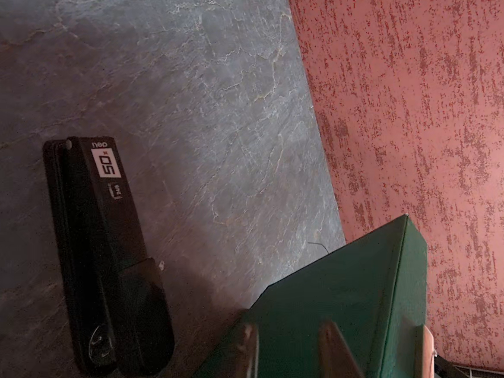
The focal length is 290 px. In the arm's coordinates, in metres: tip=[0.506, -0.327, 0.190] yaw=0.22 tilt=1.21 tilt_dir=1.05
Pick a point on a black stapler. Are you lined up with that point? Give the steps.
Black stapler: pixel (115, 302)
Going straight down, the gripper lands at: (37, 305)
Error right in the image ≈ 0.022 m
Error up in the image ≈ 0.001 m
Image right, in the arm's axes = (cos(yaw), sin(yaw)) = (cos(0.22), sin(0.22)) = (0.976, 0.218)
Image up, in the arm's axes = (-sin(yaw), cos(yaw)) = (-0.218, 0.976)
Move = error right × image right + error up × image up = 0.022 × (0.976, 0.218) + 0.001 × (-0.218, 0.976) = (0.021, 0.006) m
New position = tip + move = (0.506, -0.327) + (0.021, 0.006) = (0.527, -0.321) m
Length of the move = √(0.021² + 0.006²) = 0.022 m
Lined up (within 0.02 m)? 0.022 ≥ 0.02, so no
